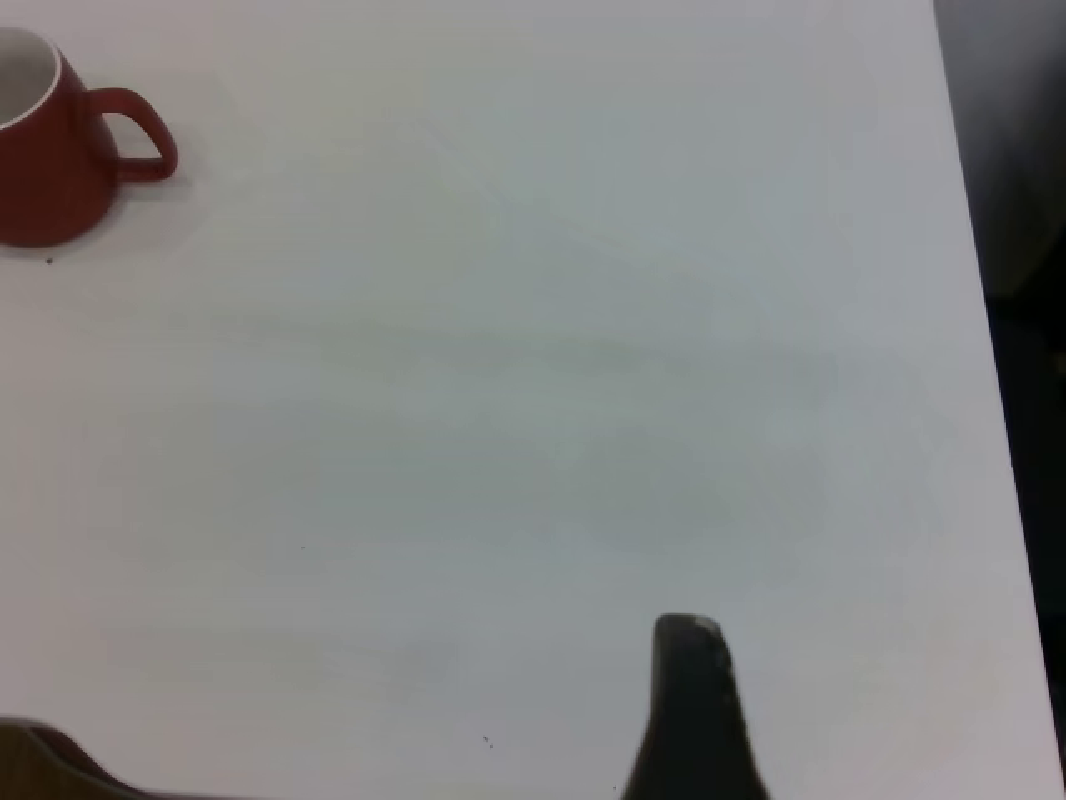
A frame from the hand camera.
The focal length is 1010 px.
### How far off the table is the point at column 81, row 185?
The point at column 81, row 185 is 0.04 metres above the table.

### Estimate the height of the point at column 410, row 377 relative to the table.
The point at column 410, row 377 is 0.00 metres above the table.

